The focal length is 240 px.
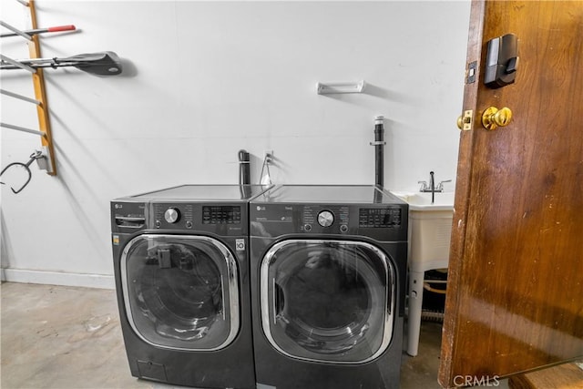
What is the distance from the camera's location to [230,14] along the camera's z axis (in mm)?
1596

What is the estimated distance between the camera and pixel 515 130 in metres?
0.79

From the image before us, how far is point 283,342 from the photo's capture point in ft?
3.44

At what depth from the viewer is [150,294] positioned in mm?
1117

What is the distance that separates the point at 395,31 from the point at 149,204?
5.71ft

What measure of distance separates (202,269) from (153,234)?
0.86ft

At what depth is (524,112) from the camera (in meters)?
0.79

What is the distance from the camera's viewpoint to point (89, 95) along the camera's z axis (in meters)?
1.81

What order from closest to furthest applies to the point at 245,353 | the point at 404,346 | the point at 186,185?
the point at 245,353
the point at 404,346
the point at 186,185

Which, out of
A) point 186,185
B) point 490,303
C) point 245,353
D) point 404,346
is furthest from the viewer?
point 186,185

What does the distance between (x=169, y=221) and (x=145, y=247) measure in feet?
0.59

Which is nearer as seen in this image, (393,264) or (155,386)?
(393,264)

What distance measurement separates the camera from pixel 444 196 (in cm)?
156

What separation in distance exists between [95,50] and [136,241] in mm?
1621

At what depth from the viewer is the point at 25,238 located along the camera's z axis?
2066mm

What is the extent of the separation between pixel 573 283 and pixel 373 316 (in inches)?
29.8

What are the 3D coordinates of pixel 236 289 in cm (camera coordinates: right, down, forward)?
(-24, 41, 103)

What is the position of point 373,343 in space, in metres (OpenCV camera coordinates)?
(0.34, 0.63, 1.01)

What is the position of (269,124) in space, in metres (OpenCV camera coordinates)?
(-0.16, -0.49, 1.68)

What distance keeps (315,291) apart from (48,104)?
2.43m

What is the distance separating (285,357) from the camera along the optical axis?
106 centimetres

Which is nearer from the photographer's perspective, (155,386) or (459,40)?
(155,386)

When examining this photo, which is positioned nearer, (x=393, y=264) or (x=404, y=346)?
(x=393, y=264)
